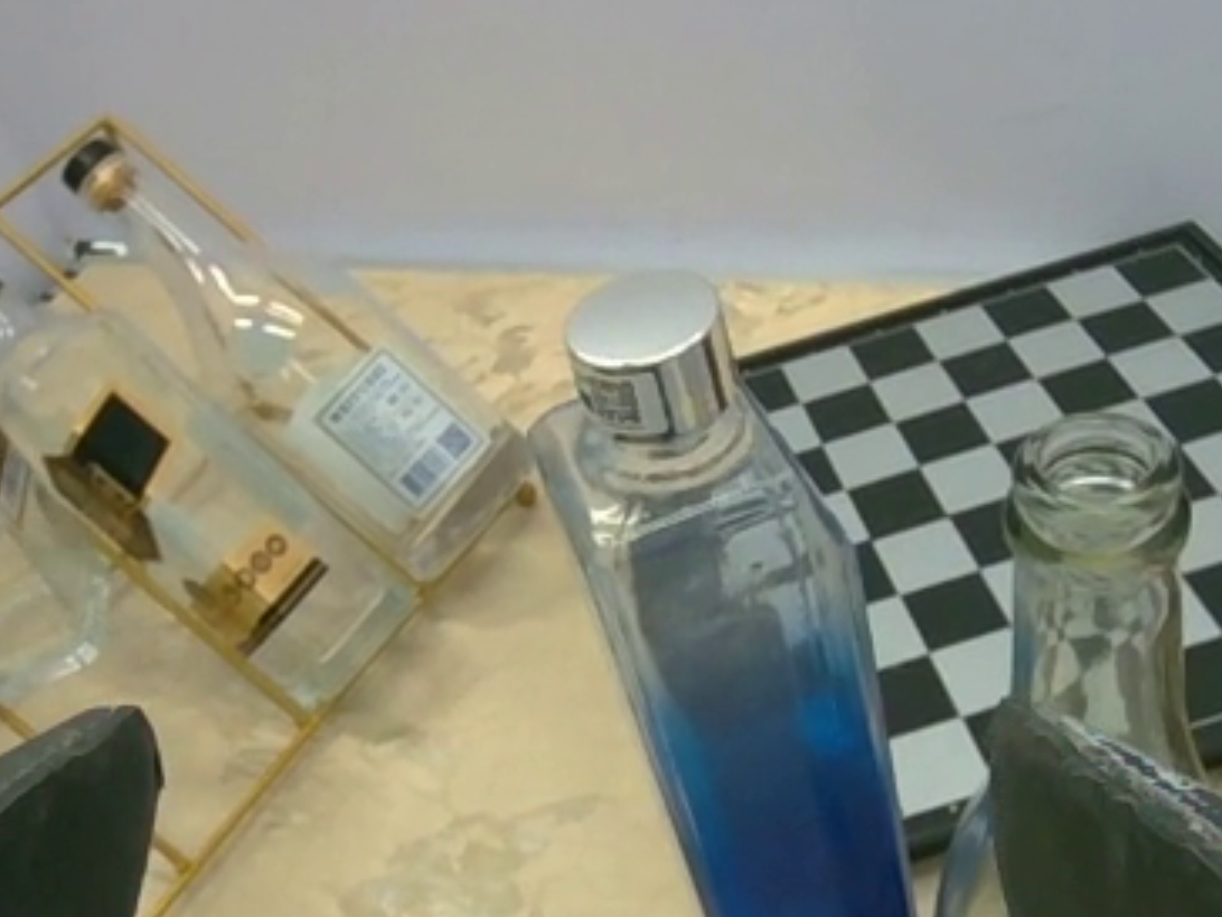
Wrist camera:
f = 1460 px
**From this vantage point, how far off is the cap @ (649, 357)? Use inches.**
11.6 inches

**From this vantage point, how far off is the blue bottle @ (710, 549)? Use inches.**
12.3 inches

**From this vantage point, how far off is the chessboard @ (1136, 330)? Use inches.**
27.8 inches

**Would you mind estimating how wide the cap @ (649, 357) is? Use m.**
0.032 metres

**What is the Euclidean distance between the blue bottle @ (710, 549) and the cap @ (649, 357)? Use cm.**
4.5 centimetres

